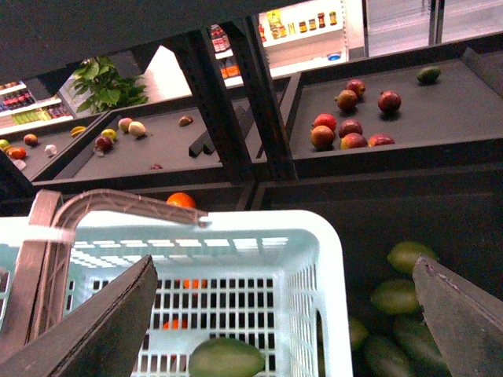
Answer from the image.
[INFO] forward reach from the gripper tips to the basket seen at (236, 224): 159 millimetres
[INFO] left/right shift for the basket: 22 millimetres left
[INFO] fingertips to the avocado along approach axis: 165 millimetres
[INFO] in-hand camera vertical offset from the tool axis to the avocado: 318 millimetres down
[INFO] end effector lateral offset to the avocado: 41 millimetres left
